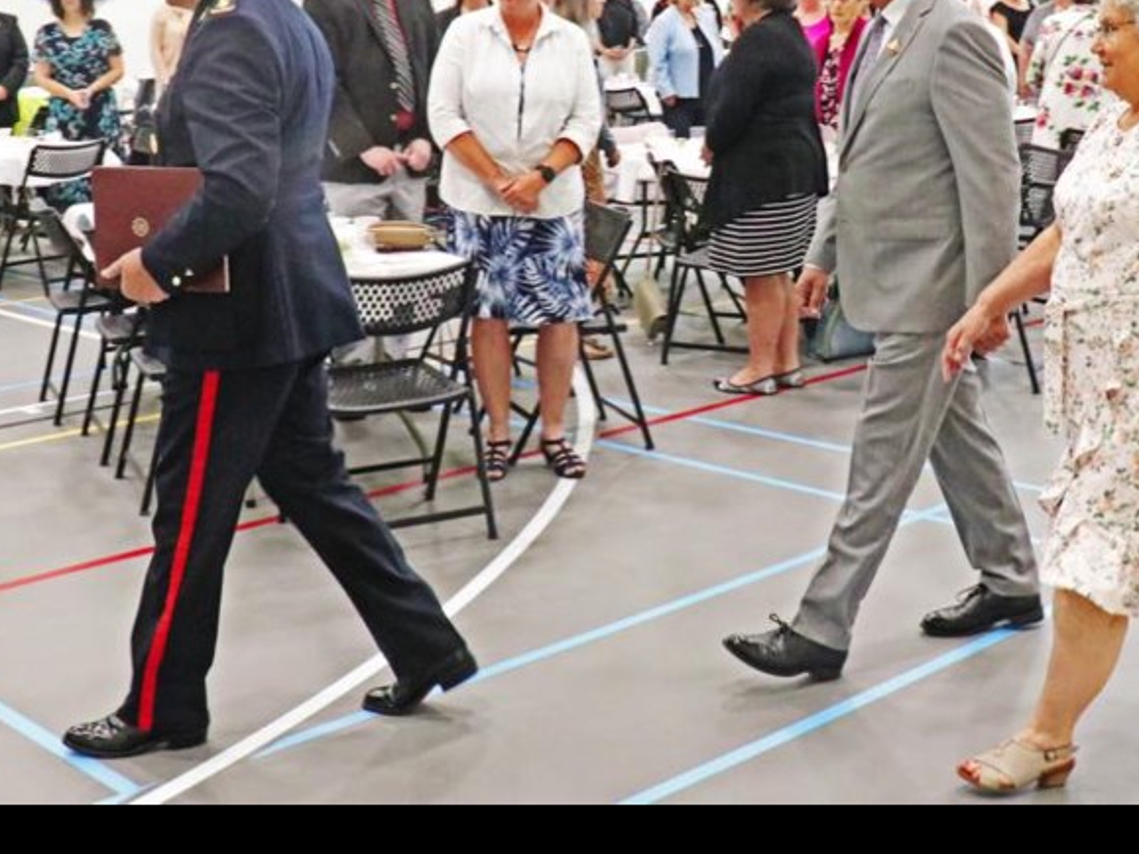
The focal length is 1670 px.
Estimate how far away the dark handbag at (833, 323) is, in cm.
491.6
